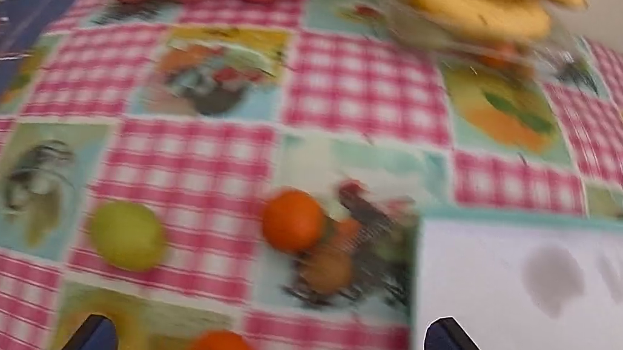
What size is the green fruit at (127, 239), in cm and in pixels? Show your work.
True size ≈ 3.8 cm
Edge pixels: (120, 268), (136, 203)
Apparent size = √((136 − 120)² + (268 − 203)²) = 67 px
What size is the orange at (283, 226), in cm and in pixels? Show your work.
True size ≈ 3.5 cm
Edge pixels: (265, 239), (319, 204)
Apparent size = √((319 − 265)² + (239 − 204)²) = 64 px
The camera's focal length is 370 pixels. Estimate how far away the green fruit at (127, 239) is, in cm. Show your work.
Depth = focal length × true size / apparent size = 370 × 3.8 / 67 = 21.0 cm
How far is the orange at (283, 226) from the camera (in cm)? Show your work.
Depth = focal length × true size / apparent size = 370 × 3.5 / 64 = 20.2 cm
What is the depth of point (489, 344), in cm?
18.0
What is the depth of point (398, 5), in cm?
24.4
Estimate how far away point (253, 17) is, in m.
0.33
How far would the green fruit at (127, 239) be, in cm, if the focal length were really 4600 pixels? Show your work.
Depth = focal length × true size / apparent size = 4600 × 3.8 / 67 = 260.9 cm
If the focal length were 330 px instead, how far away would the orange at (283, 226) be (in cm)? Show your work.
Depth = focal length × true size / apparent size = 330 × 3.5 / 64 = 18.0 cm
